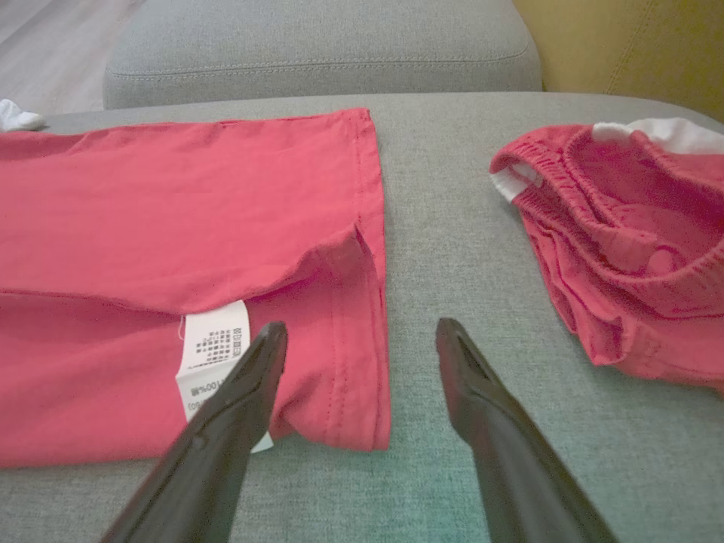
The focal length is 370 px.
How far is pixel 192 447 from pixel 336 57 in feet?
1.50

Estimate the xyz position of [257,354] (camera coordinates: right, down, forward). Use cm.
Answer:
(-2.6, 2.0, 9.0)

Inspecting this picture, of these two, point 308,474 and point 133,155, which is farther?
point 133,155

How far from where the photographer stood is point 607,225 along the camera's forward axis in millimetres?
166

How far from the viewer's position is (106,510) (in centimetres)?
12.1

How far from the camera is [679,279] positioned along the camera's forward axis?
13.8 centimetres

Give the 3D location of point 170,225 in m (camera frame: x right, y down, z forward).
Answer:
(-0.103, -0.025, 0.200)

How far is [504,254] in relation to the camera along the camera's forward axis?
7.57 inches

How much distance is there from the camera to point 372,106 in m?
0.30

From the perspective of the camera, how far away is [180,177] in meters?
0.23

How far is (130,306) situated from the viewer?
15.5 cm

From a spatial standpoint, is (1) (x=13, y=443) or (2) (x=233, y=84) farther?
(2) (x=233, y=84)

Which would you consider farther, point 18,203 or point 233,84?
point 233,84

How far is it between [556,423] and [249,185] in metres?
0.20

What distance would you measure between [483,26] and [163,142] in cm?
39.8

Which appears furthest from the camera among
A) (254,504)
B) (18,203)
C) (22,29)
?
(22,29)

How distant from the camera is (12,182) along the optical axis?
0.23m

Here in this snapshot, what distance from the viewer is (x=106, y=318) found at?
0.515 ft

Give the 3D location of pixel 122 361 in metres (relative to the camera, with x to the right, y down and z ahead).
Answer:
(-0.095, 0.035, 0.141)

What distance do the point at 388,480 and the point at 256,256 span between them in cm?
11.7

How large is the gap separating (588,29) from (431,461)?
0.52 meters

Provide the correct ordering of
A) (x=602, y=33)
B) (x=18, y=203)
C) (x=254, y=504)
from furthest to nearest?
(x=602, y=33) → (x=18, y=203) → (x=254, y=504)

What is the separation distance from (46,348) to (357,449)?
5.42 inches
